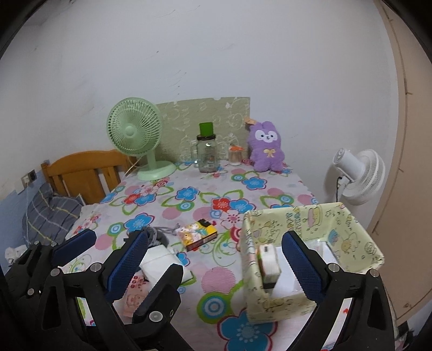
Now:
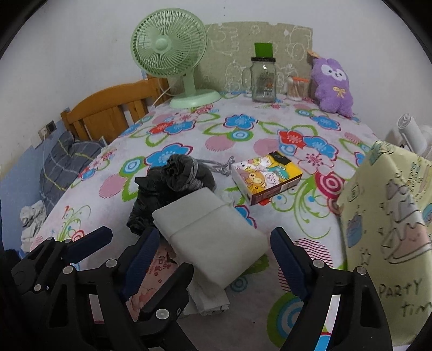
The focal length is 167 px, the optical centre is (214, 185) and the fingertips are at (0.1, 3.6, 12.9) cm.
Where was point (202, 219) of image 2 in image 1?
[159, 259]
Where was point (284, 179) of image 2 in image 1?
[204, 235]
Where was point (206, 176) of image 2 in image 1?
[162, 238]
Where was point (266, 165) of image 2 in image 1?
[195, 228]
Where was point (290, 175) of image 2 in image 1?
[208, 233]
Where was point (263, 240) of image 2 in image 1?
[192, 269]
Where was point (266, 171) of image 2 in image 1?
[194, 232]
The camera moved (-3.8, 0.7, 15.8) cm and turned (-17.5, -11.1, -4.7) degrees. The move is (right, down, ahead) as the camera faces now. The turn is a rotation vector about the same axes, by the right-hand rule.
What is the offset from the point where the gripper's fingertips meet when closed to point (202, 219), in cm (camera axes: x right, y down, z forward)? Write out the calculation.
In image 1: (159, 259)
Lens distortion: too large to triangulate
Depth ≈ 13.8 cm
Right of the camera = (x − centre x) × depth ÷ focal length = (202 − 214) × 13.8 ÷ 167 = -1.0 cm
Down from the camera = (y − centre y) × depth ÷ focal length = (219 − 185) × 13.8 ÷ 167 = 2.8 cm
From the fingertips = (right, down, depth) − fingertips = (-1.0, 2.8, 13.8) − (0.1, 3.6, 12.9) = (-1.1, -0.8, 0.9) cm
Between the fingers? maybe
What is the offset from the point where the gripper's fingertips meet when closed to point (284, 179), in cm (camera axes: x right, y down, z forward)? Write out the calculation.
In image 1: (204, 235)
Lens distortion: too large to triangulate
Depth ≈ 17.4 cm
Right of the camera ≈ 7.7 cm
Down from the camera ≈ -0.7 cm
From the fingertips = (right, down, depth) − fingertips = (7.7, -0.7, 17.4) − (0.1, 3.6, 12.9) = (7.6, -4.3, 4.5) cm
Between the fingers? no
